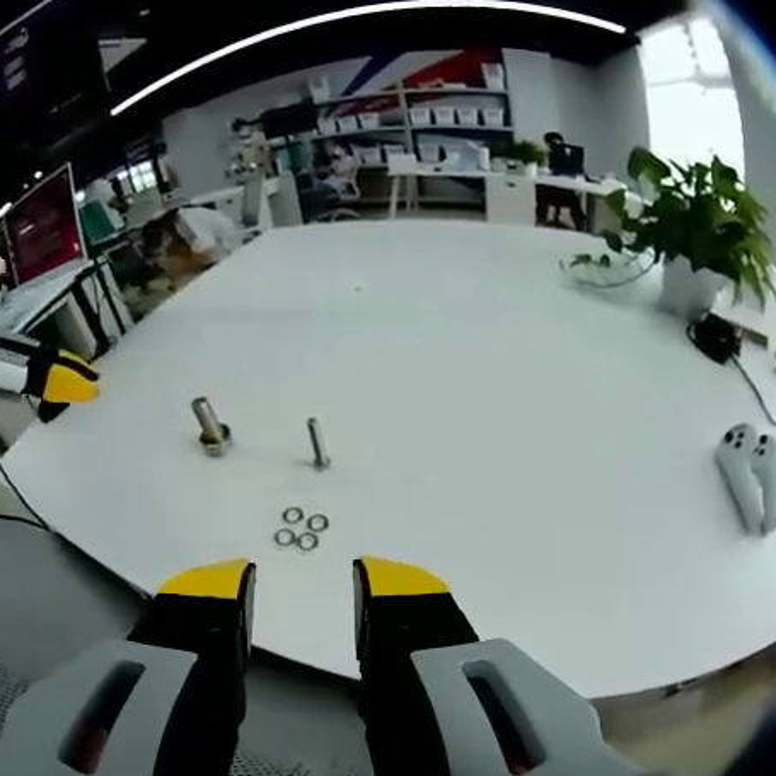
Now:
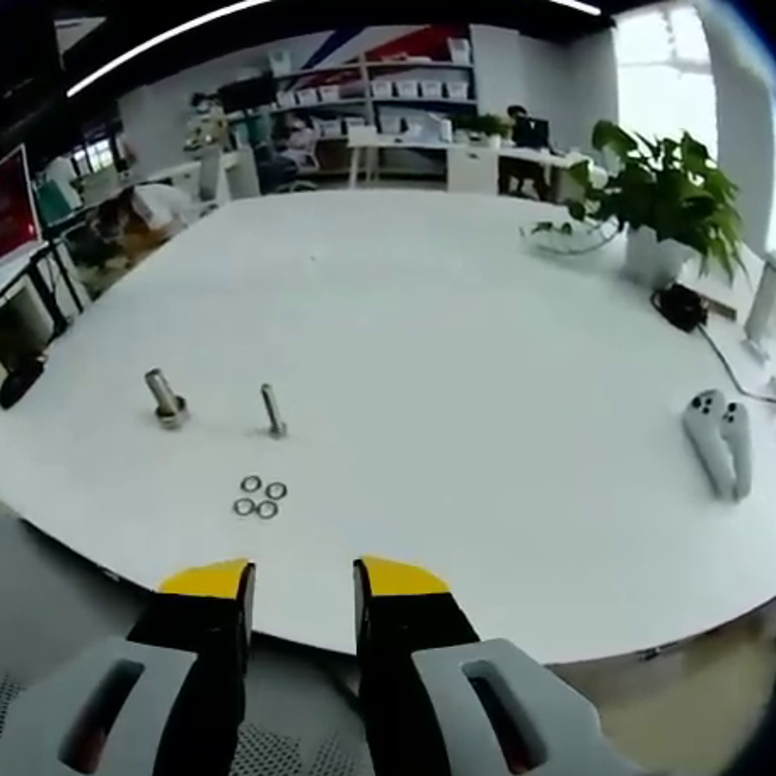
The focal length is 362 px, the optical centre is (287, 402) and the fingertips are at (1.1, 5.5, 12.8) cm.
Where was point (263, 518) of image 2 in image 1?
[303, 549]
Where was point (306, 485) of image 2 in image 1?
[348, 517]
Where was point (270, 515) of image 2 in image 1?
[310, 547]
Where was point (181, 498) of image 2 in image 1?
[221, 526]
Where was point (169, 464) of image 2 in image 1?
[210, 491]
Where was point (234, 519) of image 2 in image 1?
[273, 549]
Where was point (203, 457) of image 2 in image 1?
[245, 487]
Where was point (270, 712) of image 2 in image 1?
[298, 740]
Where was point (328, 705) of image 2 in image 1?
[353, 732]
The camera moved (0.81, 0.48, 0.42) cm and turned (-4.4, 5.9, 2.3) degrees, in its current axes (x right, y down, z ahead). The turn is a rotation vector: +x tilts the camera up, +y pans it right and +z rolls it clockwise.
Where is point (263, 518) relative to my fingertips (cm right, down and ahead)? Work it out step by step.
Same point in image 1: (303, 549)
Lens distortion: small
Corrected for the turn = (303, 549) rotated by (4.4, -5.9, -2.3) degrees = (271, 518)
Disparity in x = 271 − 263 = 8 px, too small to triangulate
Depth ≈ 28.6 cm
Right of the camera ≈ -2.0 cm
Down from the camera ≈ 9.5 cm
Offset = (right, down, depth) − fingertips = (-2.0, 9.5, 28.6) − (1.1, 5.5, 12.8) = (-3.1, 4.0, 15.8) cm
Between the fingers? no
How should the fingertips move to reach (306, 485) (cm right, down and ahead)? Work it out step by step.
Same point in image 1: (348, 517)
Lens distortion: small
Corrected for the turn = (348, 517) rotated by (4.4, -5.9, -2.3) degrees = (313, 484)
Disparity in x = 313 − 306 = 7 px, too small to triangulate
Depth ≈ 30.2 cm
Right of the camera = (x − centre x) × depth ÷ focal length = (306 − 287) × 30.2 ÷ 362 = 1.6 cm
Down from the camera = (y − centre y) × depth ÷ focal length = (485 − 402) × 30.2 ÷ 362 = 6.9 cm
Offset = (right, down, depth) − fingertips = (1.6, 6.9, 30.2) − (1.1, 5.5, 12.8) = (0.5, 1.4, 17.4) cm
Between the fingers? no
